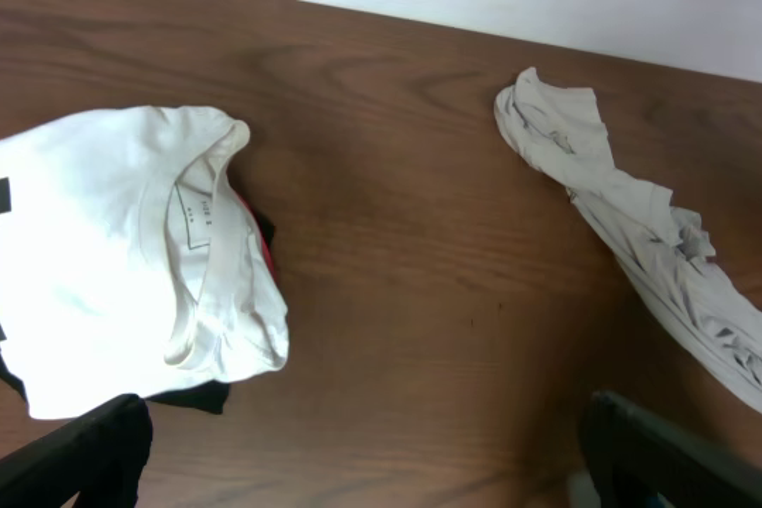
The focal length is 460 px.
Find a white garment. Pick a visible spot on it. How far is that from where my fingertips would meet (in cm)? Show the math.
Where the fingertips would meet: at (362, 416), depth ≈ 9.5 cm
White garment: at (748, 350), depth ≈ 48.5 cm
Forward = object depth - fingertip depth = 48.5 - 9.5 = 39.0 cm
Right of the fingertips ≈ 40.9 cm
Down from the fingertips ≈ 6.9 cm
Straight-line distance = √(forward² + right² + down²) = √(39.0² + 40.9² + 6.9²) = 56.9 cm
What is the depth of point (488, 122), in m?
0.567
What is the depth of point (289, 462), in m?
0.407
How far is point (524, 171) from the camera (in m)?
0.556
